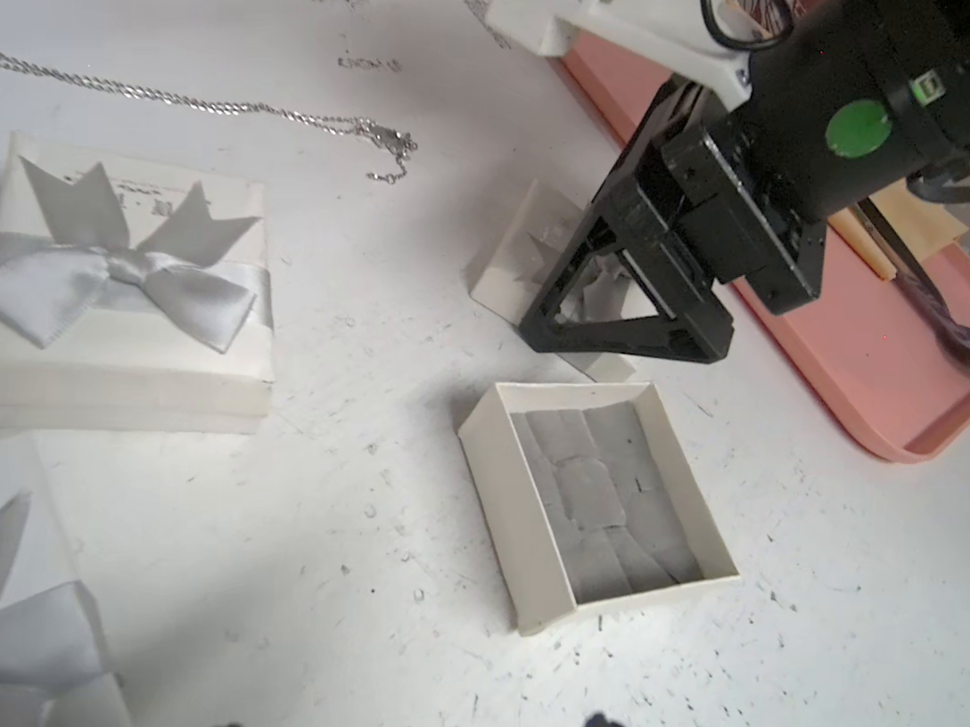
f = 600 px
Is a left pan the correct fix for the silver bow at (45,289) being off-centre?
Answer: yes
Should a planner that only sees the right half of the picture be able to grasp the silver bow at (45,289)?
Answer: no
